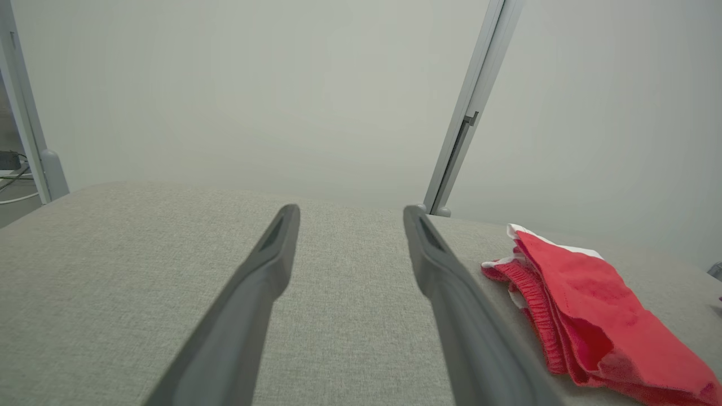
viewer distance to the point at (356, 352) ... 21 cm.
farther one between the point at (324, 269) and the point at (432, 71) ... The point at (432, 71).
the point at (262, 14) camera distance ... 56 cm.
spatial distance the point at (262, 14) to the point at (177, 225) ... 47 cm.
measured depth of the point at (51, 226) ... 29 cm.
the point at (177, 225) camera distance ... 32 cm.
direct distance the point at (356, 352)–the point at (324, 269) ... 9 cm.
